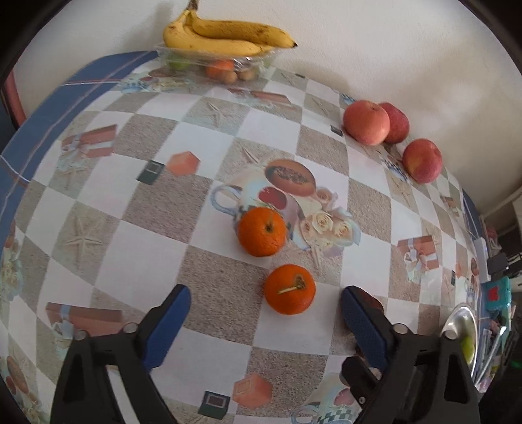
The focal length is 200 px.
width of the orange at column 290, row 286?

35 millimetres

